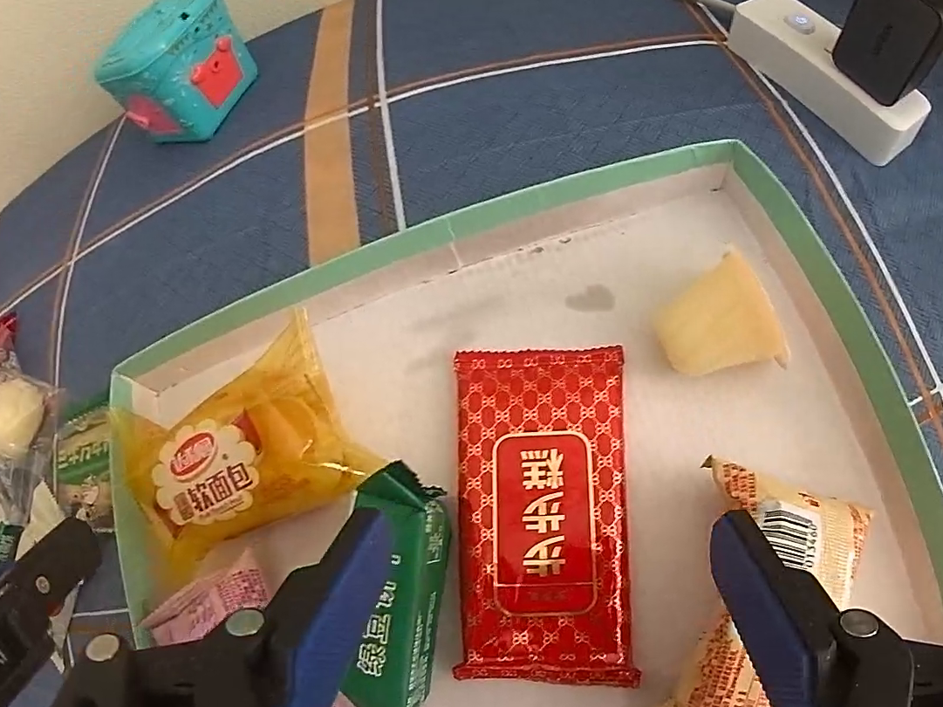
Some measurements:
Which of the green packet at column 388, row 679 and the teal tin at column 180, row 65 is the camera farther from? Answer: the teal tin
